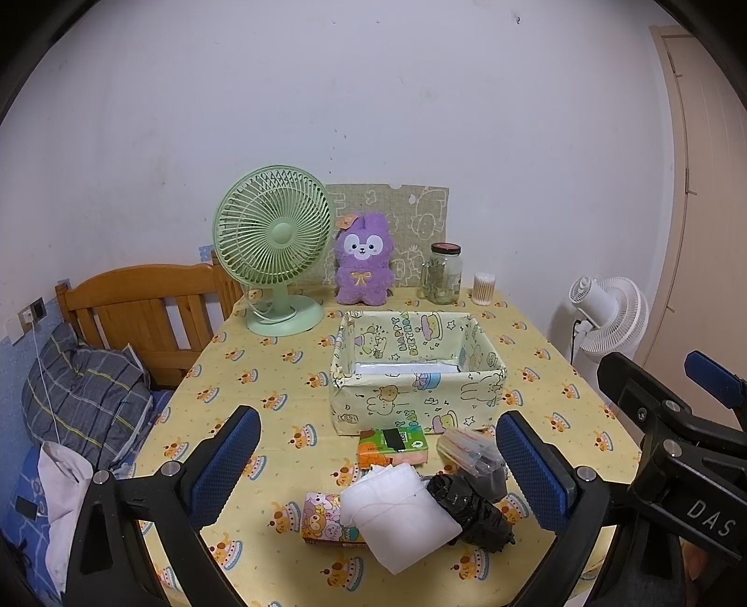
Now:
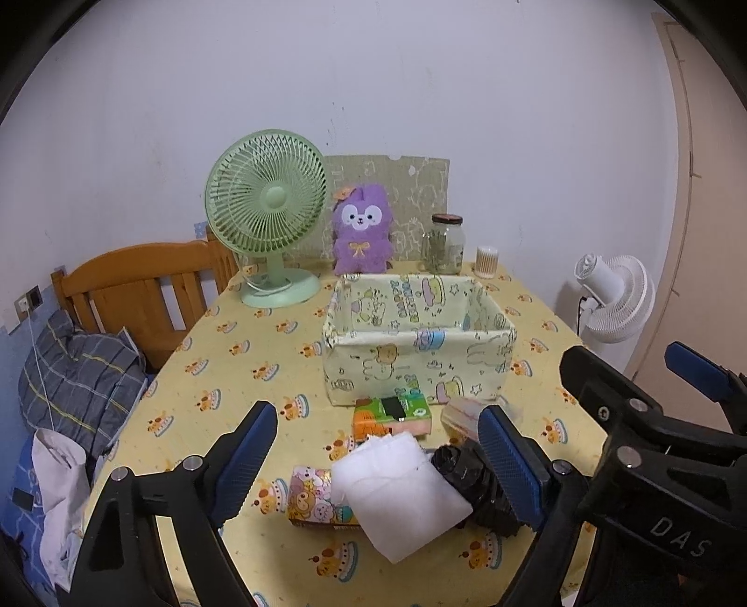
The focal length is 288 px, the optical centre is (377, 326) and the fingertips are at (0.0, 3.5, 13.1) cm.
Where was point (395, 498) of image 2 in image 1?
[396, 520]
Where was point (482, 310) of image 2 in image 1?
[476, 346]
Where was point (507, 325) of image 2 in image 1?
[499, 364]
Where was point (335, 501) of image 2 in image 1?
[344, 523]
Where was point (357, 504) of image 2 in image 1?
[363, 525]
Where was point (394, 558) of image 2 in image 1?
[395, 570]
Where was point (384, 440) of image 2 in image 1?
[386, 470]
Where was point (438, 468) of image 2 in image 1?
[433, 495]
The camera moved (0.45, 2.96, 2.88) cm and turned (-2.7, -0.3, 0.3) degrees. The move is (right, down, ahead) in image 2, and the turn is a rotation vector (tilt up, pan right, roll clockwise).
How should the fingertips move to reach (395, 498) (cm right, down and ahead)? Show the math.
Same point in image 1: (396, 520)
Lens distortion: too large to triangulate
Depth by eye ≈ 17.4 cm
Right of the camera ≈ 1.3 cm
Down from the camera ≈ 12.0 cm
From the fingertips = (right, down, depth) − fingertips = (1.3, 12.0, 17.4) − (0.0, 3.5, 13.1) = (1.3, 8.5, 4.3) cm
Would closing now pinch that exact spot? no
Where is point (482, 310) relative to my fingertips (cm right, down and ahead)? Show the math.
Same point in image 1: (476, 346)
Lens distortion: too large to triangulate
Depth by eye ≈ 35.0 cm
Right of the camera ≈ 13.4 cm
Down from the camera ≈ -2.0 cm
From the fingertips = (right, down, depth) − fingertips = (13.4, -2.0, 35.0) − (0.0, 3.5, 13.1) = (13.4, -5.5, 21.9) cm
Would closing now pinch that exact spot? no
